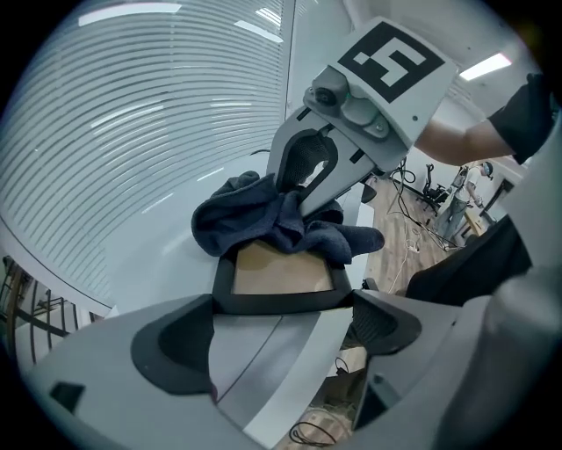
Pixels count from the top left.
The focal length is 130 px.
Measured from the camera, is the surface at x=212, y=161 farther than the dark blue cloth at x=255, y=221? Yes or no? yes
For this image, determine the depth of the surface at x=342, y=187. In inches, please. ~4.2 in
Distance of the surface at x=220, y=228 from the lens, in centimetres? ~12.3 cm
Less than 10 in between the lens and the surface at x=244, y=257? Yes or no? yes
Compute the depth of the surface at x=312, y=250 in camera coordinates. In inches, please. ~4.9 in
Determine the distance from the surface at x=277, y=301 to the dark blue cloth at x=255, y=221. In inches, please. ~2.9 in
